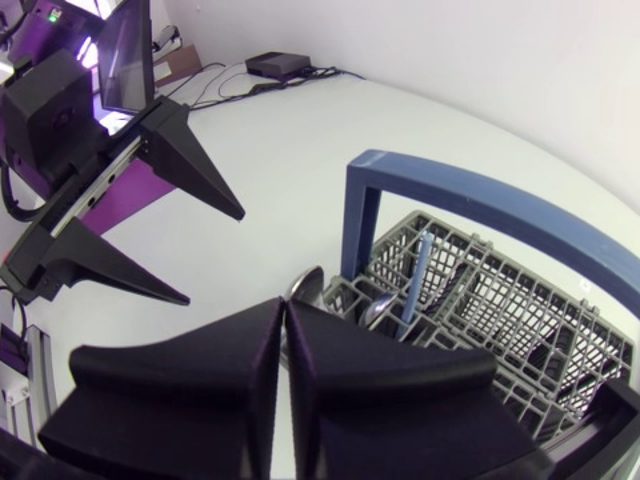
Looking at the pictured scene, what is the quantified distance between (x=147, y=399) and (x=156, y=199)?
1.749ft

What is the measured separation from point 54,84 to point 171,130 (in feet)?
0.266

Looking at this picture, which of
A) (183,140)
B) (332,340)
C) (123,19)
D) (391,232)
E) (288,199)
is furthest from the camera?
(123,19)

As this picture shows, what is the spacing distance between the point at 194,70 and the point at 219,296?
1980 millimetres

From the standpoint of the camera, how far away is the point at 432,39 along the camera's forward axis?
0.522 metres

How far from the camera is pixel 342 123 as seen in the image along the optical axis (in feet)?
1.903

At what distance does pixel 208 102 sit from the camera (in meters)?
0.796

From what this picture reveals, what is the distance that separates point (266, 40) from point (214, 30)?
55.0 centimetres

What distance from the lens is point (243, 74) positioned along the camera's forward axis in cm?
95.7

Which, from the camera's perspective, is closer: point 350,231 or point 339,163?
point 350,231

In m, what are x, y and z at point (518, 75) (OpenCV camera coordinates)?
(0.389, -0.301, 0.423)

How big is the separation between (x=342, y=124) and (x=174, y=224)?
0.372 metres

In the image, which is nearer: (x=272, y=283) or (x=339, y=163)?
(x=272, y=283)

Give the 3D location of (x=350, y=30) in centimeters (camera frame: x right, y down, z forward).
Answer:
(9.7, -56.6, 67.8)

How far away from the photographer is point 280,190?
0.456 meters

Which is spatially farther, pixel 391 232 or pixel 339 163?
pixel 339 163

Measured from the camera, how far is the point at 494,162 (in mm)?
444

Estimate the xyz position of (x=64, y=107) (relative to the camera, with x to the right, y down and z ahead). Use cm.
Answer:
(-11.8, -6.1, 9.3)

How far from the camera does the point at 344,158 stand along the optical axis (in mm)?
494

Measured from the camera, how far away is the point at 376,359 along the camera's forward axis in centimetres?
4.8

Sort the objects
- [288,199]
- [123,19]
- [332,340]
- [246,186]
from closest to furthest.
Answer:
[332,340] < [288,199] < [246,186] < [123,19]

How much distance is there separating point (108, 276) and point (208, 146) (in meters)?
0.543

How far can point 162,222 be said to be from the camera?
1.449ft
